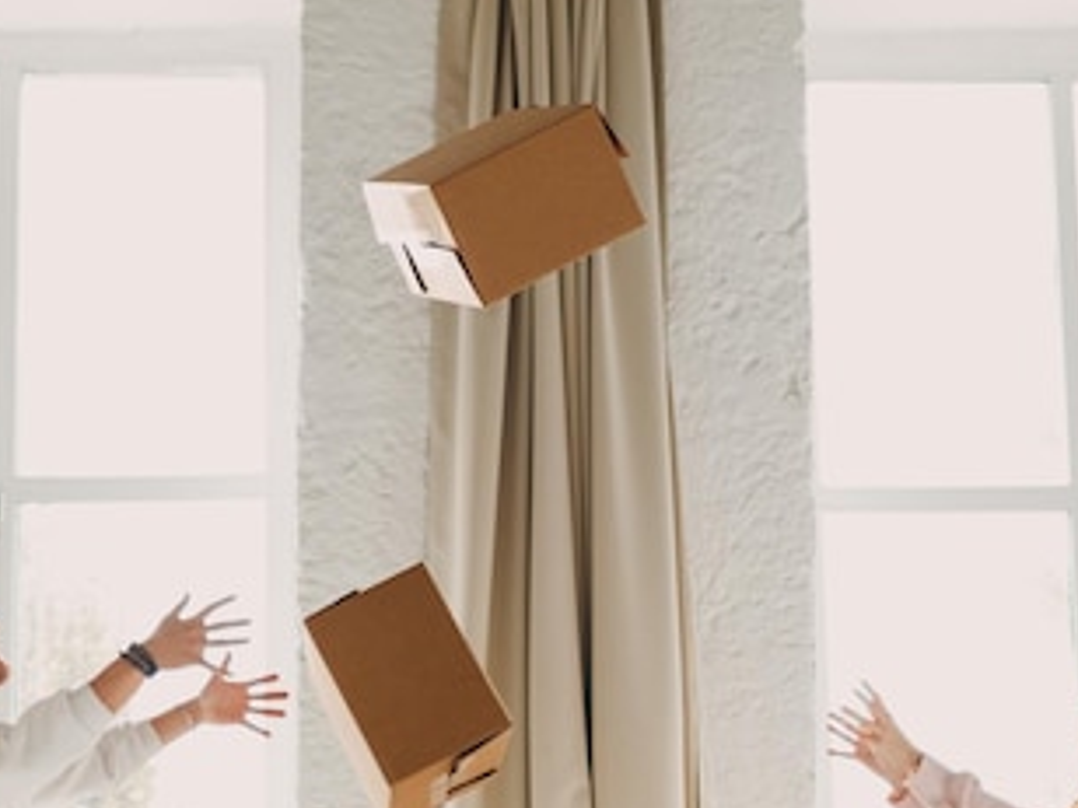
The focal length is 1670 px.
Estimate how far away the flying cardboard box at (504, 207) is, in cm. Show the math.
Endpoints: (393, 259), (622, 145)
Actual size ~ 35.2 cm
Size in the image = sqrt((622 - 393)**2 + (259 - 145)**2) = 256 px
Distance = focal length * actual size / size in the image = 1670 * 35.2 / 256 = 229.6 cm
